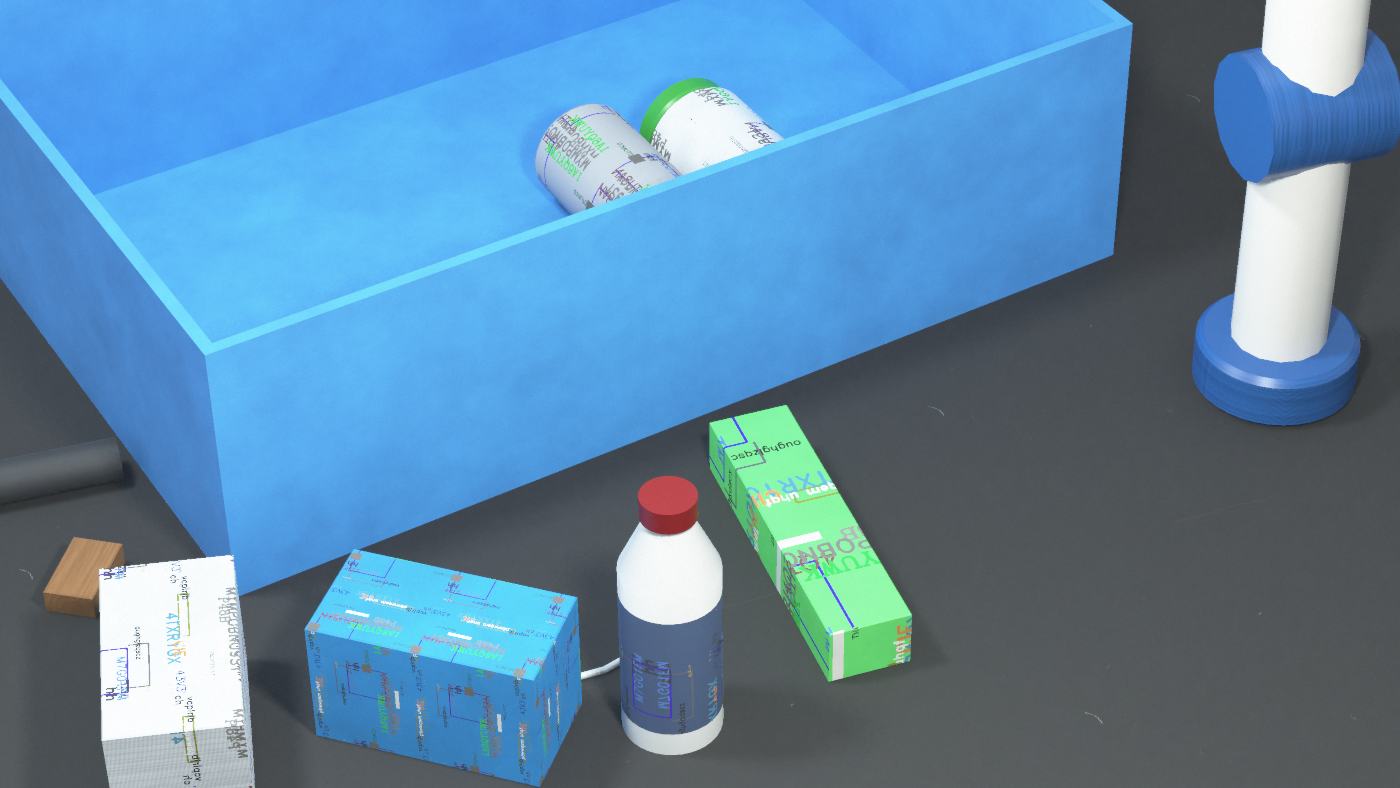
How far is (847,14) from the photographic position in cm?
226.1

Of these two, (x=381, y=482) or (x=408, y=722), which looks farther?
(x=381, y=482)

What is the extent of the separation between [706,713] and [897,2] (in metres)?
0.638

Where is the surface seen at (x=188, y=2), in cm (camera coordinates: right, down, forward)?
(-32.1, -24.5, 209.5)

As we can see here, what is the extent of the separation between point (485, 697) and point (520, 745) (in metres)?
0.034

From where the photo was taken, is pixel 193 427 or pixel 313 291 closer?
pixel 193 427

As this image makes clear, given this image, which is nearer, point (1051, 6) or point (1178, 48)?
point (1051, 6)

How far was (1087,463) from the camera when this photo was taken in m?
1.926

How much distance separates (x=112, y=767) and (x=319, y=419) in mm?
239

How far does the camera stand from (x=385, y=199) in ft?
6.990

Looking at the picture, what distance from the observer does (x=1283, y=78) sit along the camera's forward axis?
5.984ft

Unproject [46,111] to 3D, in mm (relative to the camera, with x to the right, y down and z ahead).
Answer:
(-407, -176, 2083)

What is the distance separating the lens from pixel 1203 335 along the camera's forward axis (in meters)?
1.962

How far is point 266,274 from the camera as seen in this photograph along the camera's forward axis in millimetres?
2070

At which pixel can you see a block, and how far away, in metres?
(81, 576), 1.836 metres

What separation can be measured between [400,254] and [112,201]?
19.7cm

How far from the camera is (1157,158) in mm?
2163

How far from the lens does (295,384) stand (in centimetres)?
178.1
